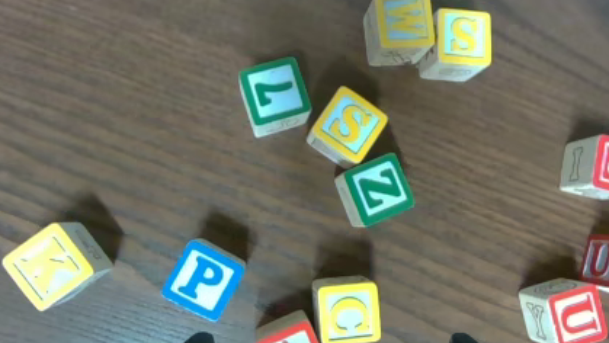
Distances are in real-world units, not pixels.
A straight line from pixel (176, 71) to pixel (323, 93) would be eight centimetres long.
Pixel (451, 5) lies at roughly twenty-nine centimetres from the camera.
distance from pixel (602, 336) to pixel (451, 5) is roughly twenty-one centimetres
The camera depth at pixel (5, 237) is twenty-five centimetres.
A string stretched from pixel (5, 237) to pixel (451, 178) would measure twenty-four centimetres.
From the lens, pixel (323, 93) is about twenty-seven centimetres away.
